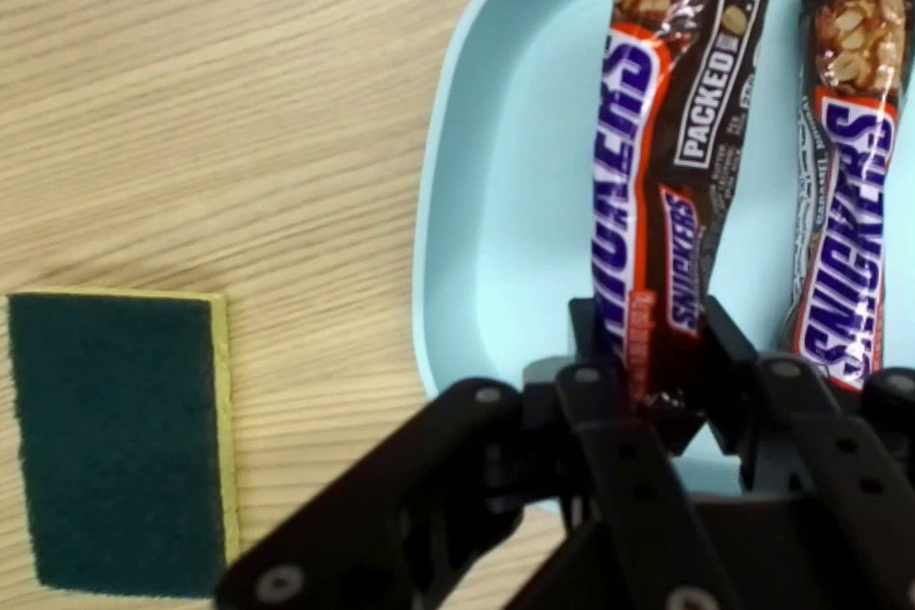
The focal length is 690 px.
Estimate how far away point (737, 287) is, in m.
0.23
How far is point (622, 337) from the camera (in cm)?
14.5
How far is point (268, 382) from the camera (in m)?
0.25
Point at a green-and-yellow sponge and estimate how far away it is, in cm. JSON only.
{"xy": [121, 446], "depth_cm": 23.6}
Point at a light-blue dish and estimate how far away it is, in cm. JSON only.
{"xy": [534, 190], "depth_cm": 22.6}
